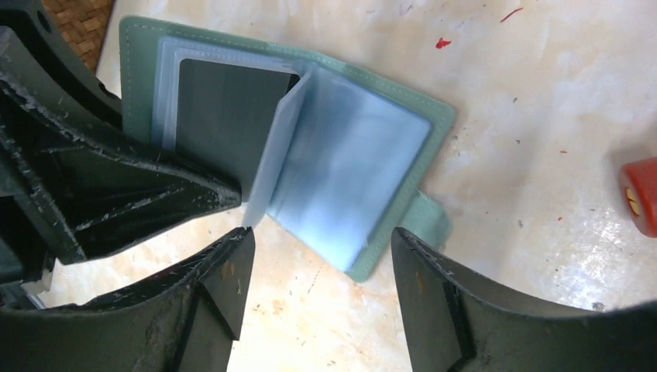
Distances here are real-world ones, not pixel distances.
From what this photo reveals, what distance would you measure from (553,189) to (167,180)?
0.568ft

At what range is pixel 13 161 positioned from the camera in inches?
4.38

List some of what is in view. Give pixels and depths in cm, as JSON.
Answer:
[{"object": "open card holder", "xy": [387, 116], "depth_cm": 17.2}]

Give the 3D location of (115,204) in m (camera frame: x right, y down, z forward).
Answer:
(-0.097, 0.007, 0.151)

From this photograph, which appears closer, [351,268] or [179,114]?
[179,114]

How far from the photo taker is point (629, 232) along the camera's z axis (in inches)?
5.11

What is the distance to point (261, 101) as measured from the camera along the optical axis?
0.537 ft

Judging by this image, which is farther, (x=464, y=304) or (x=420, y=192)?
(x=420, y=192)

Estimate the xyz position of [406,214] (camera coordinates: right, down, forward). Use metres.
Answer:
(0.040, 0.013, 0.173)

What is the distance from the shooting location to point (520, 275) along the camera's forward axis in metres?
0.150

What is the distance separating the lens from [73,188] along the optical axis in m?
0.140

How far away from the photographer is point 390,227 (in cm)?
17.8

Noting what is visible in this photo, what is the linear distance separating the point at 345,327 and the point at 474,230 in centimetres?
9.6

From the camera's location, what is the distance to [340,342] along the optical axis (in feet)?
0.663

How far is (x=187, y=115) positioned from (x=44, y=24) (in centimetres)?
6.0

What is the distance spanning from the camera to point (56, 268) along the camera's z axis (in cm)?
38.0

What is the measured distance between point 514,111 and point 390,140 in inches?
2.26

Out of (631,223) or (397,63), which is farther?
(397,63)
